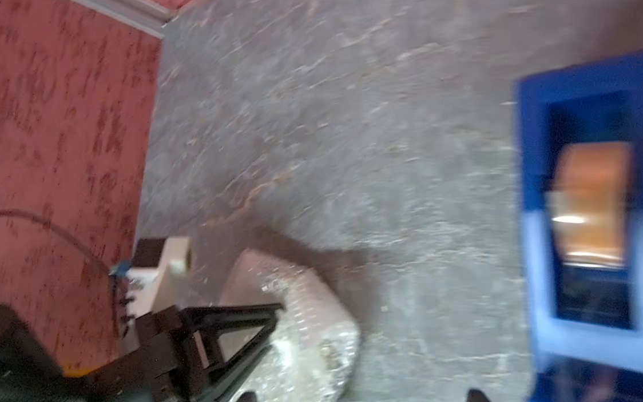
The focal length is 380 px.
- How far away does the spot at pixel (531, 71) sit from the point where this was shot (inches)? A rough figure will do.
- 9 inches
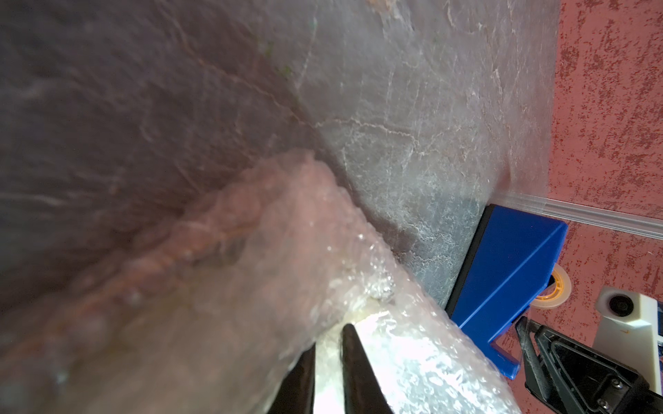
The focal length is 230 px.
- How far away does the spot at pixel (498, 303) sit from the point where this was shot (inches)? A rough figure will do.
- 9 inches
